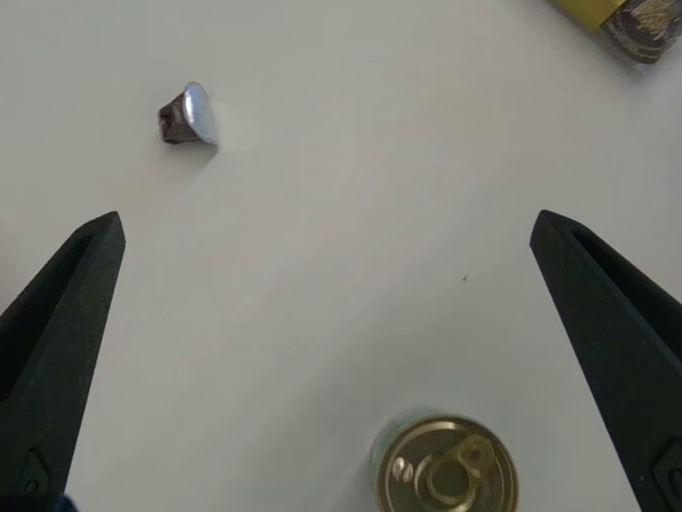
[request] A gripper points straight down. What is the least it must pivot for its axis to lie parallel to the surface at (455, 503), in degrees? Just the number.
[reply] 88
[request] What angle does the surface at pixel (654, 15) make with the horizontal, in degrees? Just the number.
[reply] 18
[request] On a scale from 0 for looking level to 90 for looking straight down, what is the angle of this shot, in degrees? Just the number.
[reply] 81
